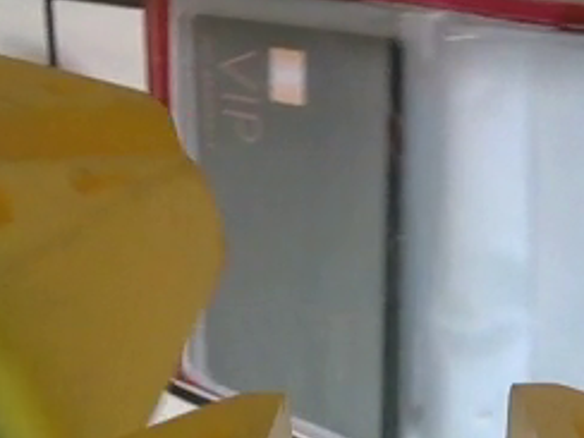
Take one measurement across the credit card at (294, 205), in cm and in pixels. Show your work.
Actual size ≈ 8.5 cm
Endpoints: (294, 25), (294, 403)
Size in pixels = 403 - 25 = 378 px
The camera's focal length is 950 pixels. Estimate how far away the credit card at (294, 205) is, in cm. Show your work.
Distance = focal length * actual size / size in pixels = 950 * 8.5 / 378 = 21.4 cm
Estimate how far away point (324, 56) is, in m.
0.192
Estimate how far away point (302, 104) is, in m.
0.196
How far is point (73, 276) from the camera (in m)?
0.091
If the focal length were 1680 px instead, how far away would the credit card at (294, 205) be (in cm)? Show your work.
Distance = focal length * actual size / size in pixels = 1680 * 8.5 / 378 = 37.8 cm
